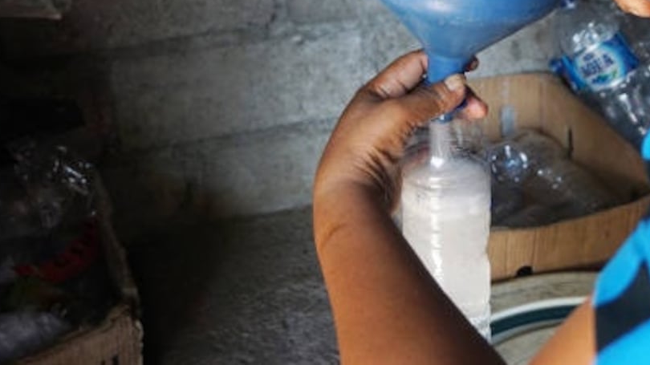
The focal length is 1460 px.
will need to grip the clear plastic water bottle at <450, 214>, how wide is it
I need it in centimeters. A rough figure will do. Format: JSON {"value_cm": 7}
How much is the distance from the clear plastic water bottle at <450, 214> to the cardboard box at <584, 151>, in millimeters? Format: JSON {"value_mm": 450}
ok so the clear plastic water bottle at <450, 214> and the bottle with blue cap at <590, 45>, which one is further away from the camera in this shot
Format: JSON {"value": "bottle with blue cap"}
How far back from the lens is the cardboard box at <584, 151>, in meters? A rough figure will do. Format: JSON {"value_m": 1.58}
